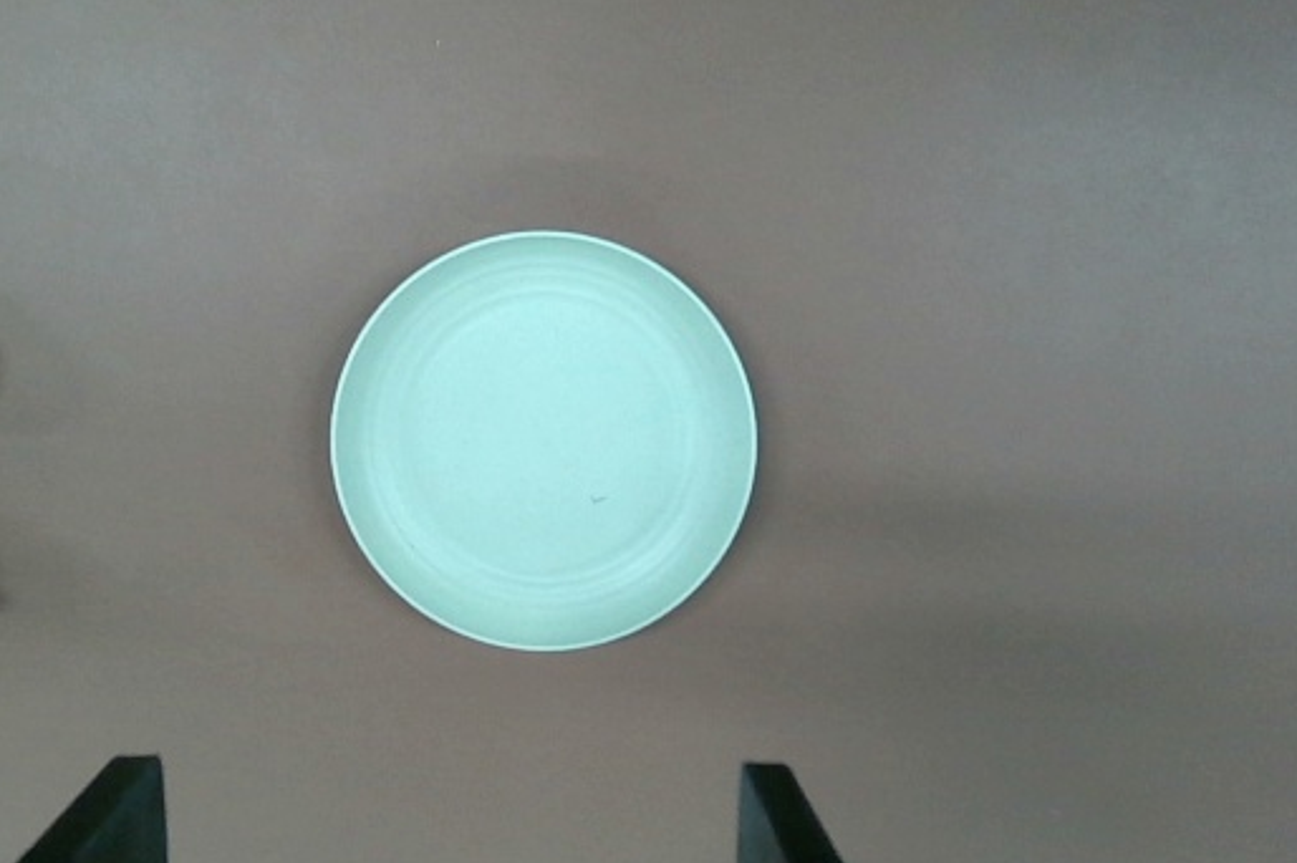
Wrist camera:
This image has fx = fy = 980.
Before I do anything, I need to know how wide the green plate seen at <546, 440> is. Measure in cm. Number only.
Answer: 22.9
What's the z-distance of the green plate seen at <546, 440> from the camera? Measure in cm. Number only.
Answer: 54.3
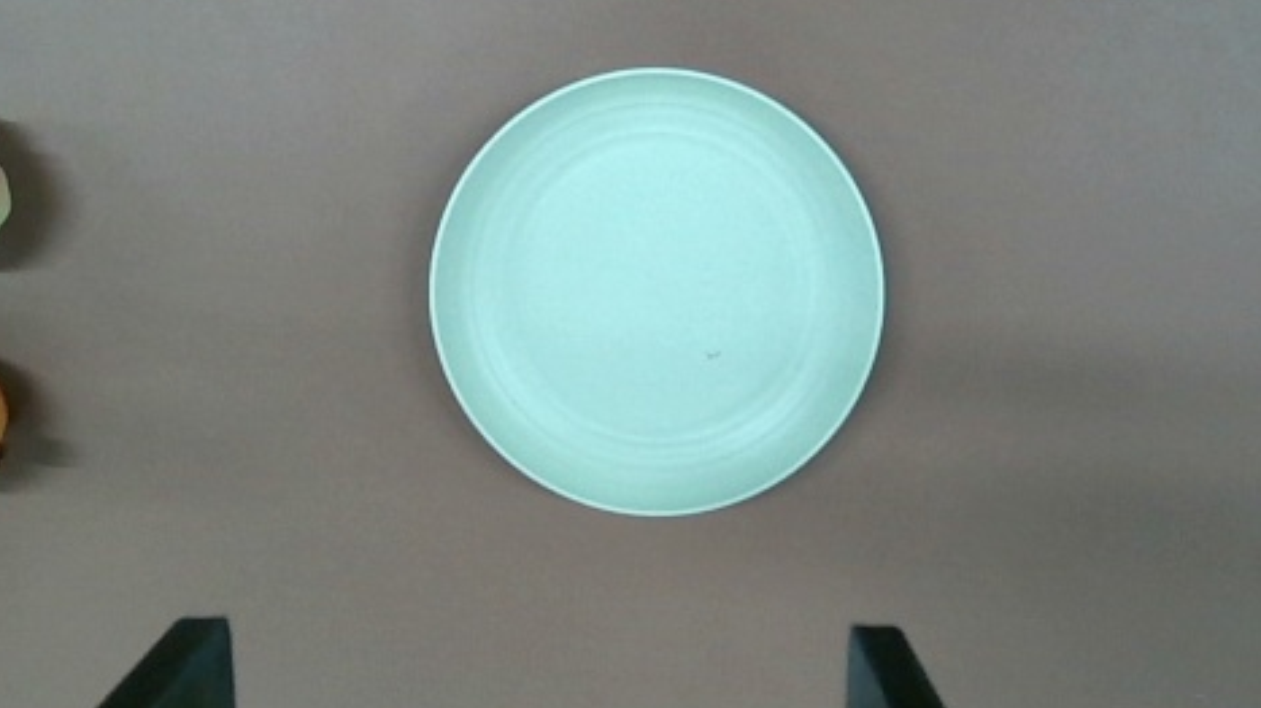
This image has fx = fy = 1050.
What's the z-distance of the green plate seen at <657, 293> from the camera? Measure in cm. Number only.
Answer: 54.5
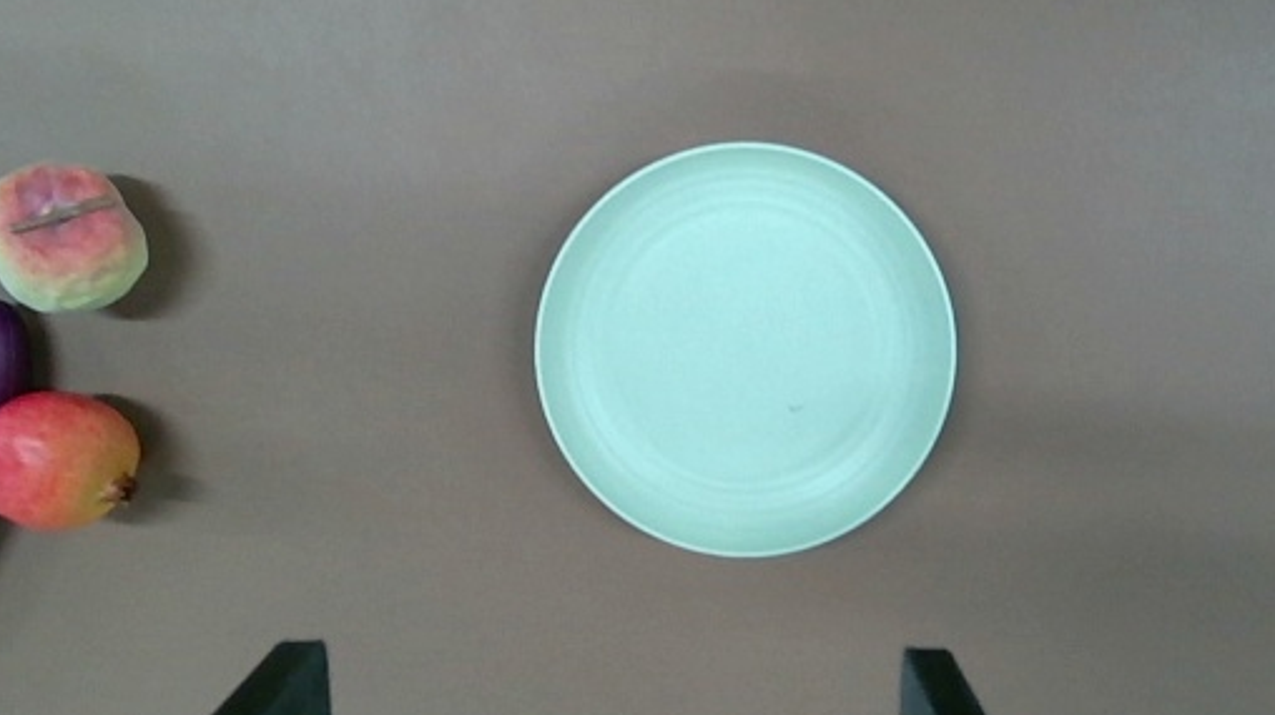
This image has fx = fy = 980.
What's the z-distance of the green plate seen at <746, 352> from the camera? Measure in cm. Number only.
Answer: 54.7
